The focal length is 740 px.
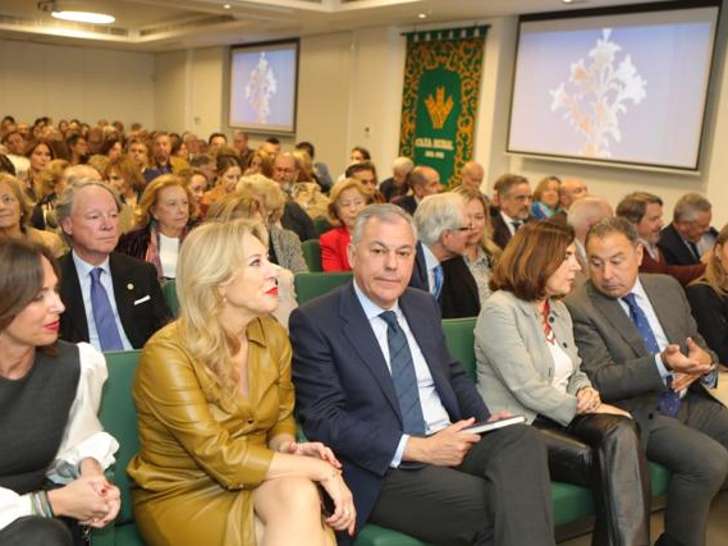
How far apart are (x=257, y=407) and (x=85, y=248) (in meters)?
1.27

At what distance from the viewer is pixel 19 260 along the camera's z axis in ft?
5.71

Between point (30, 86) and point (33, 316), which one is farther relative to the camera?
point (30, 86)

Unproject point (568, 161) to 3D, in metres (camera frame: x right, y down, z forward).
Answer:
(2.38, -1.30, 8.55)

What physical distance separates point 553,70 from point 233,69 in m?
8.22

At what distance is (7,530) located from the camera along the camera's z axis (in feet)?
5.40

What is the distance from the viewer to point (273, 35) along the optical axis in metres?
12.9

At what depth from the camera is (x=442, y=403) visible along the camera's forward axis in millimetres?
2484

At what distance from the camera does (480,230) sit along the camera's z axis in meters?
3.95

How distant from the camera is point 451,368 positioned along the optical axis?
8.48 ft

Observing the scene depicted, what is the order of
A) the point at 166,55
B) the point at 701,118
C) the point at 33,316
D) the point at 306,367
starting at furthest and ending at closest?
1. the point at 166,55
2. the point at 701,118
3. the point at 306,367
4. the point at 33,316

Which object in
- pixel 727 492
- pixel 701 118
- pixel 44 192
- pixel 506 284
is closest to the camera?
pixel 506 284

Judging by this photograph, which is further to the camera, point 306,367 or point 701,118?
point 701,118

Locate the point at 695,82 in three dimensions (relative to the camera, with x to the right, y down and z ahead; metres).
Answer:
(3.23, -1.86, 7.13)

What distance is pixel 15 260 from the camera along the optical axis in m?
1.74

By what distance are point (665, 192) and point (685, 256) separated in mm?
3288

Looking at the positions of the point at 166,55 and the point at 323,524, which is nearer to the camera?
the point at 323,524

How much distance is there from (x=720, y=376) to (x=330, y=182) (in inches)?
270

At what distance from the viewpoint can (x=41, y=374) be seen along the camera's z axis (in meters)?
1.84

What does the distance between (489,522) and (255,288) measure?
971mm

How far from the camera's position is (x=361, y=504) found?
2196 mm

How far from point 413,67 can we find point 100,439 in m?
9.26

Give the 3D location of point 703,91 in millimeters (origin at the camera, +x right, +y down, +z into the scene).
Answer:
(3267, -1750, 7056)
